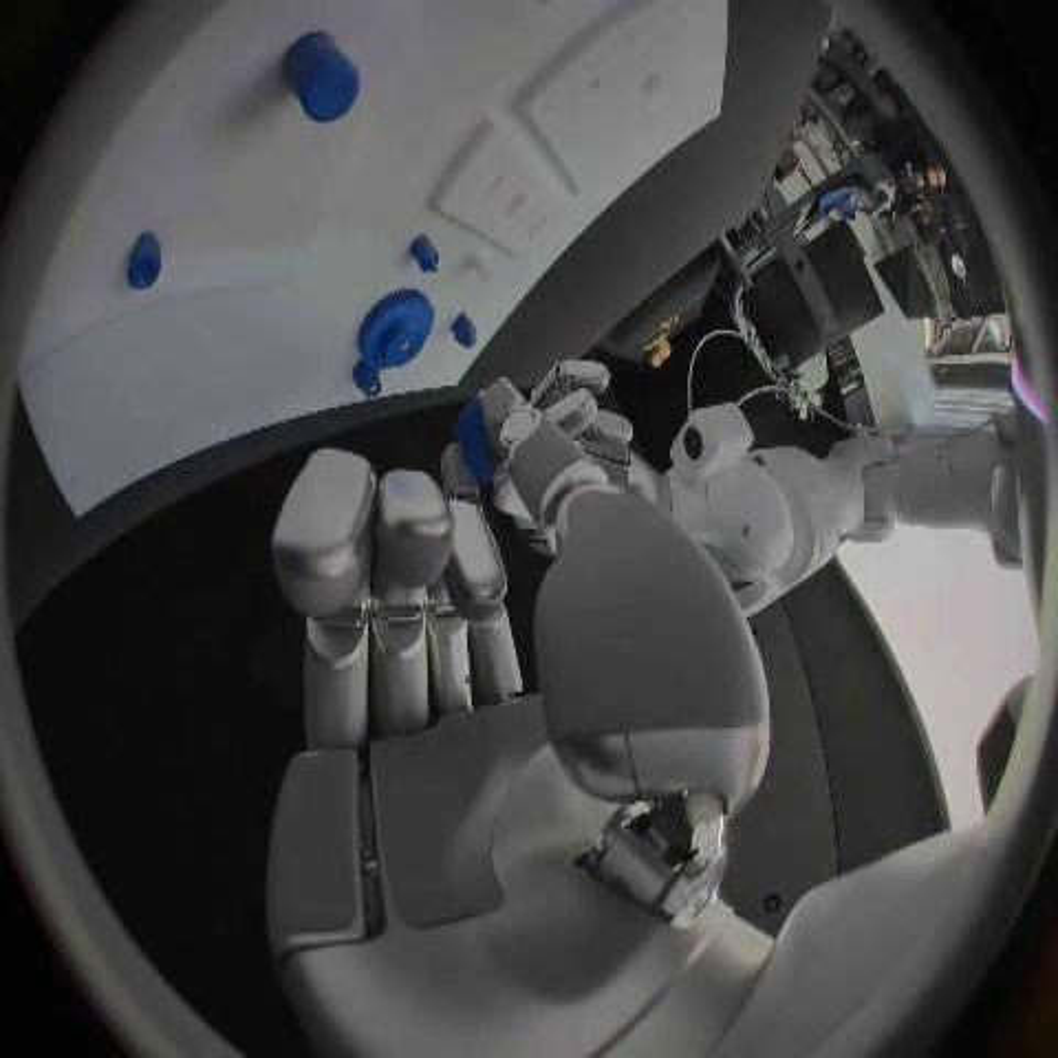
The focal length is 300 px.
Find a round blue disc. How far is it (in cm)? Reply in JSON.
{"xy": [397, 331], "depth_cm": 18.1}
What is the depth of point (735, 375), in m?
1.974
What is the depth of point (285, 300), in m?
0.111
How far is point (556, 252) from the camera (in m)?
0.236
